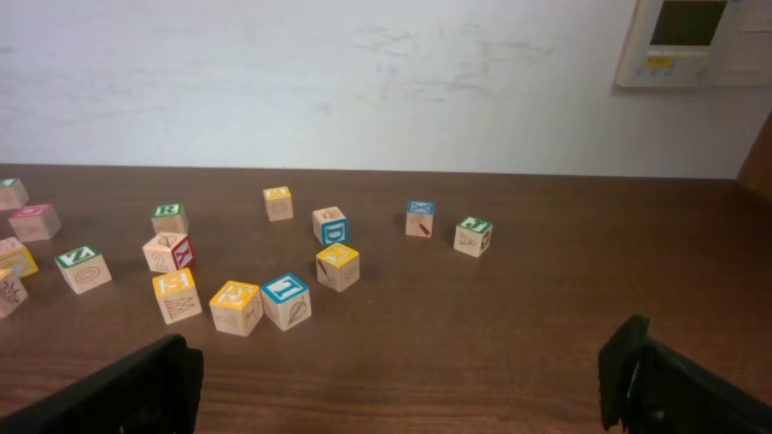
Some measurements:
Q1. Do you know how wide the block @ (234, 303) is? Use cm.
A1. Approximately 4.1cm

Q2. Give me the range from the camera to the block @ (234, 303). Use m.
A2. Approximately 0.319m

